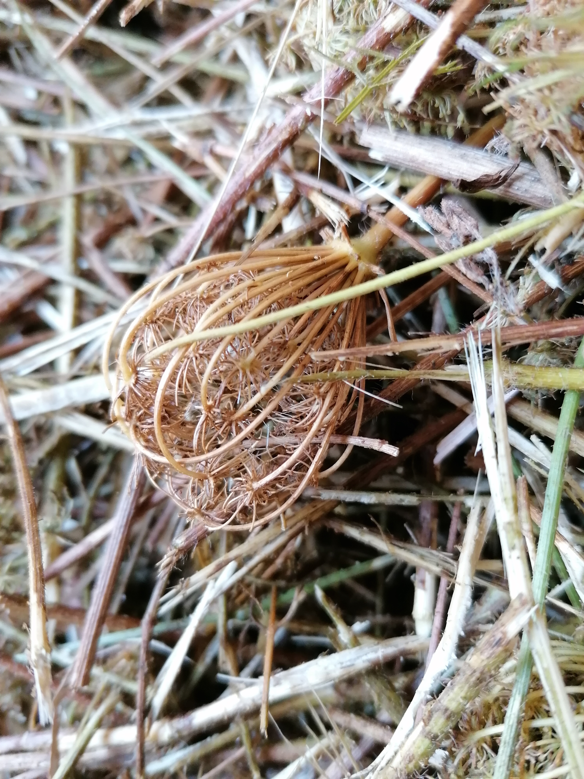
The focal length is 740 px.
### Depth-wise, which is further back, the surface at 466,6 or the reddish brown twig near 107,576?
reddish brown twig near 107,576

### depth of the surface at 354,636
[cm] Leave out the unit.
9.7

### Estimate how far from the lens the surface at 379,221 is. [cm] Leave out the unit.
9.0

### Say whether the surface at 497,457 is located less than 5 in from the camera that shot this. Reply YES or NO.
YES

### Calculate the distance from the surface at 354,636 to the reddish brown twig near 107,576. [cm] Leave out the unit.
3.5

